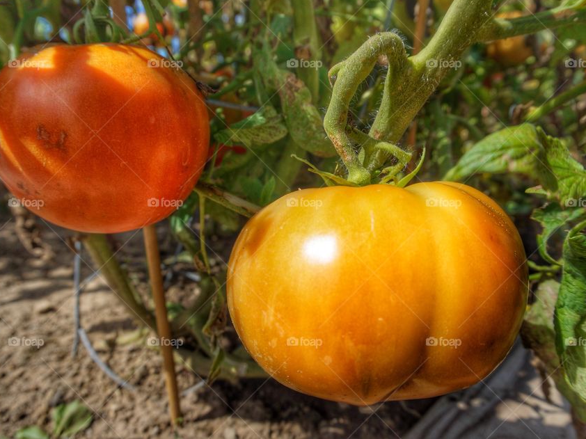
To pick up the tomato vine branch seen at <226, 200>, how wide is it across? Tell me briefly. About 0.6 cm across.
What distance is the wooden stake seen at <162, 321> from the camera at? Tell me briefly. About 30.9 cm from the camera.
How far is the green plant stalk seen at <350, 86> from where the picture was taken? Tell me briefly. I'd say 18.0 cm.
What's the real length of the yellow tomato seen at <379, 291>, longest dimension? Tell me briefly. Roughly 9.5 cm at its longest.
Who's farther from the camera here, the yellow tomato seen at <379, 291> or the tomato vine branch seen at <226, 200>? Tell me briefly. The tomato vine branch, it's more distant.
